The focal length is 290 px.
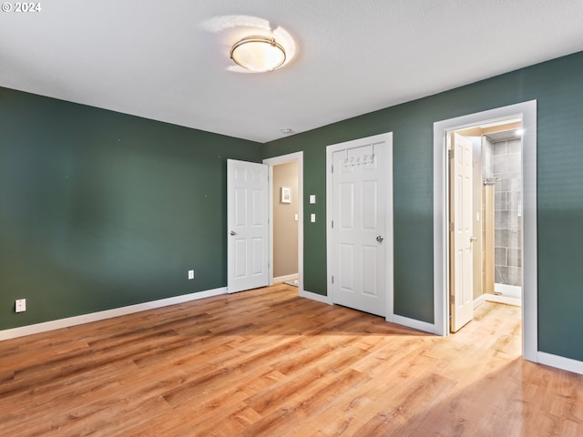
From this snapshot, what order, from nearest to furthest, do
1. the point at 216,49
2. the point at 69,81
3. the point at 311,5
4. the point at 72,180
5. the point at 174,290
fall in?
1. the point at 311,5
2. the point at 216,49
3. the point at 69,81
4. the point at 72,180
5. the point at 174,290

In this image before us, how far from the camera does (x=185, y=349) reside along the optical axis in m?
2.68

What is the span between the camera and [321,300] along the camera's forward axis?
4.14 m

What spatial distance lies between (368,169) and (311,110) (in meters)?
1.00

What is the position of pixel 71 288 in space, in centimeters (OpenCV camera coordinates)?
(-242, 77, 324)

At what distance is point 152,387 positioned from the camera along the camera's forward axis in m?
2.08

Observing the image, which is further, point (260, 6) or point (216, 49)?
point (216, 49)

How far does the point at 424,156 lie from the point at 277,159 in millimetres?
2380

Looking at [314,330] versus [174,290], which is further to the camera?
[174,290]

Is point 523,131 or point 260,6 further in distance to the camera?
point 523,131

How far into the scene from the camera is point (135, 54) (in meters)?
2.26

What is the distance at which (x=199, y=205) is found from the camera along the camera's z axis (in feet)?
14.1

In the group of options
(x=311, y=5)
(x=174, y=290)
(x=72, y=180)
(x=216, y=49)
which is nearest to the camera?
(x=311, y=5)

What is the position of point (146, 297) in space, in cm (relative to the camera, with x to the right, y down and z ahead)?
(-187, 101, 378)

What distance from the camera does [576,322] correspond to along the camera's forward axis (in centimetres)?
223

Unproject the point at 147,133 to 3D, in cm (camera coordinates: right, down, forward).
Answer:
(-187, -110, 381)

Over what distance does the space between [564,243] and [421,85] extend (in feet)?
5.85

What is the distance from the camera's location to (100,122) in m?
3.45

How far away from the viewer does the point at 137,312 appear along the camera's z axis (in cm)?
366

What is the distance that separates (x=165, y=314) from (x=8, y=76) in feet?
9.21

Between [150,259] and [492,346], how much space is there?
12.8 ft

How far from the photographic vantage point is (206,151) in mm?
4387

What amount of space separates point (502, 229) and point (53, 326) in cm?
602
